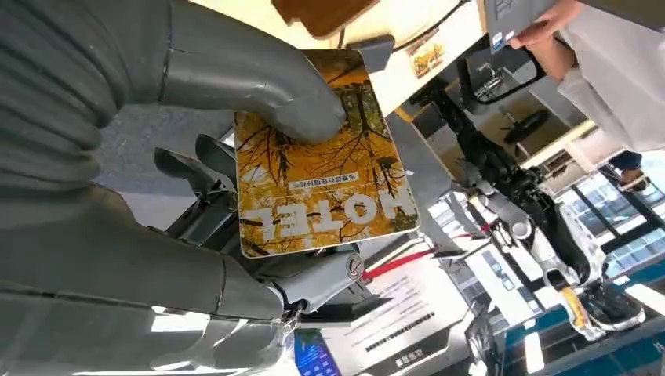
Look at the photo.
> How far back from the lens is the point at (541, 123)?
8.0 ft
> Check which of the point at (585, 269) and the point at (342, 311) is farther from the camera.
The point at (585, 269)
> In terms of distance to the camera, which is greater: the point at (586, 152) or the point at (328, 311)?
The point at (586, 152)
> What depth does the camera see the point at (606, 312) at?
5.5 ft
> Please tell me the depth of the point at (548, 264) as seen from the camera.
5.3 ft
> Determine the distance from the point at (606, 312) to the point at (541, 123).
4.4 ft
> Based on this photo, what's the distance between the point at (548, 264) and the point at (586, 152)?
4.5 ft
